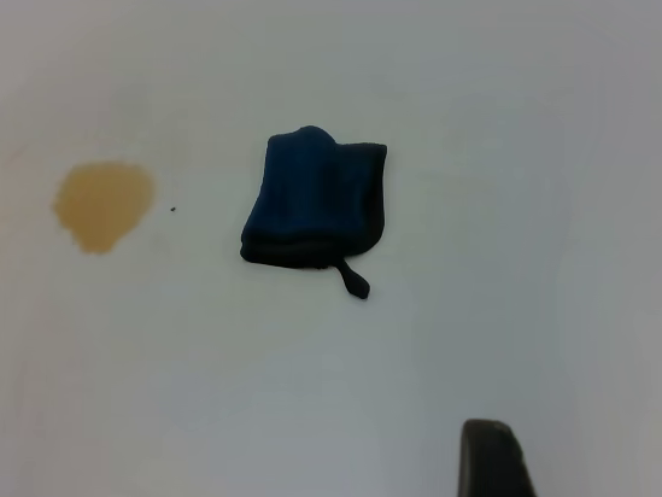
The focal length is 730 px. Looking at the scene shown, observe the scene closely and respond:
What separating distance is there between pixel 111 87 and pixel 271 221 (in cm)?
23.5

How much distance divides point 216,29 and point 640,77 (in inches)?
15.32

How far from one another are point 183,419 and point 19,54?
42.9cm

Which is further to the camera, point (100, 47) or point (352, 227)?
point (100, 47)

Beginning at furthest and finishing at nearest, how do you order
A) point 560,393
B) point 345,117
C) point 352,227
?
point 345,117, point 352,227, point 560,393

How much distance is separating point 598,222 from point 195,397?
1.048 feet

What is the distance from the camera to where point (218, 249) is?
57.1 centimetres

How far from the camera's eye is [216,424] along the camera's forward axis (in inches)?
19.23

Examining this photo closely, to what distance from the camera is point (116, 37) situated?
0.725 m

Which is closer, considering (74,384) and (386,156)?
(74,384)

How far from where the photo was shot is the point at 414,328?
513mm

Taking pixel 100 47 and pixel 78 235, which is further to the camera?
pixel 100 47

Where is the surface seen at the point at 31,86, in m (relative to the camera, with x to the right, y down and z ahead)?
(-0.278, -0.151, 0.695)

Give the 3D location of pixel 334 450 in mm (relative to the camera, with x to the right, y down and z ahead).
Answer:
(2, 130, 470)

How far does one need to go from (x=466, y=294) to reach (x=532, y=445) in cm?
11.6

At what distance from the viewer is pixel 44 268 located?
575mm

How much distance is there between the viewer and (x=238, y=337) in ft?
1.720

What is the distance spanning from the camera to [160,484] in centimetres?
46.9

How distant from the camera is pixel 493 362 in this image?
493 mm

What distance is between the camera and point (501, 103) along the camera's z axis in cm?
62.9

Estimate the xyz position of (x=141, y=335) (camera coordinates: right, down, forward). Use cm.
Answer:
(-13.7, 6.4, 53.3)

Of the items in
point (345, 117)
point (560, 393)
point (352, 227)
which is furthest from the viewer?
point (345, 117)

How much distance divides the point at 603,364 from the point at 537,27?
1.116ft
